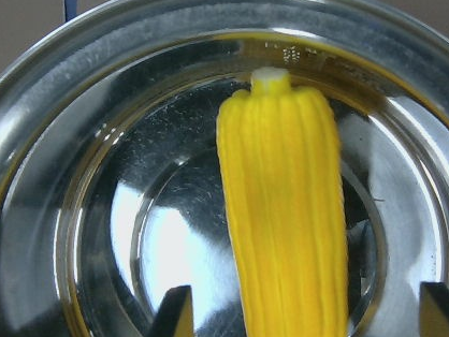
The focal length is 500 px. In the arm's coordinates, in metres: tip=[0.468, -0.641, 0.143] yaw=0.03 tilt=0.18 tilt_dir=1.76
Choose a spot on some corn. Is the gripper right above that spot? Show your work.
Corn: at (278, 141)
Where the gripper would land: (300, 270)
Offset right in the picture ≈ -0.008 m
Offset up in the picture ≈ 0.055 m
Picture right, in the arm's axes = (cos(yaw), sin(yaw)) = (cos(0.03), sin(0.03)) = (1.000, 0.030)
Picture up, in the arm's axes = (-sin(yaw), cos(yaw)) = (-0.030, 1.000)
Move = offset right × picture right + offset up × picture up = -0.008 × (1.000, 0.030) + 0.055 × (-0.030, 1.000) = (-0.010, 0.055) m
New position = tip + move = (0.468, -0.641) + (-0.010, 0.055) = (0.458, -0.586) m
Length of the move = √((-0.010)² + 0.055²) = 0.056 m
Lined up (within 0.02 m)? 0.056 ≥ 0.02, so no
